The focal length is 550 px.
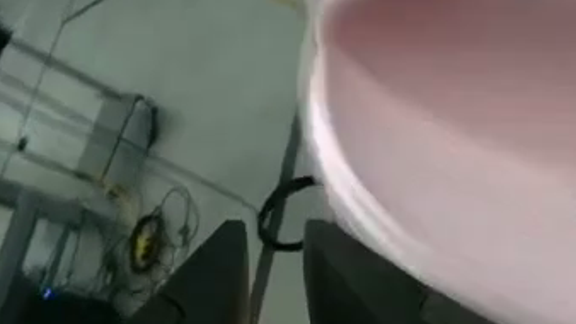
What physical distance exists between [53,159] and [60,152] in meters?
0.12

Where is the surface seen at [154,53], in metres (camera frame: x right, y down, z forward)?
(-0.810, -0.652, 3.235)

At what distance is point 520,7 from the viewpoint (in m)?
0.10

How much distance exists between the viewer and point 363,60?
4.12 inches

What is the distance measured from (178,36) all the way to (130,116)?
0.57 metres

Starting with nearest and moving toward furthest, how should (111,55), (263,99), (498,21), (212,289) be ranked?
(212,289), (498,21), (263,99), (111,55)

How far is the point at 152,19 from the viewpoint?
3.44 metres

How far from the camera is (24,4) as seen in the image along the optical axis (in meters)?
5.54

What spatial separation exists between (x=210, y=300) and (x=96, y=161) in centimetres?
307.5

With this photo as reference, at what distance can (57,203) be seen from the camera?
256.5 cm

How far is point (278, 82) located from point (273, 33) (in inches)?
11.44

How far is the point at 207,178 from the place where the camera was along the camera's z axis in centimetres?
240.5

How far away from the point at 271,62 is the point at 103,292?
4.334 ft

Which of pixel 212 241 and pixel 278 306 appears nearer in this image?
pixel 212 241

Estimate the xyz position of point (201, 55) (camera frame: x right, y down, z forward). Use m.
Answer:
(-0.455, -0.556, 2.836)

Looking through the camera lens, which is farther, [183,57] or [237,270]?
[183,57]

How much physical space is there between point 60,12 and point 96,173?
8.712ft

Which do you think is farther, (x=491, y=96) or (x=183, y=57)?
(x=183, y=57)

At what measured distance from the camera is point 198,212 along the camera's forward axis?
235.4 centimetres

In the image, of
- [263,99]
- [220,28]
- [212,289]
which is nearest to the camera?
[212,289]

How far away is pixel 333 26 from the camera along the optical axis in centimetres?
10.6

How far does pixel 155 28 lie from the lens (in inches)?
132.00

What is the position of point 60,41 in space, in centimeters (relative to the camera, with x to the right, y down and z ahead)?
(-201.3, -106.2, 463.6)
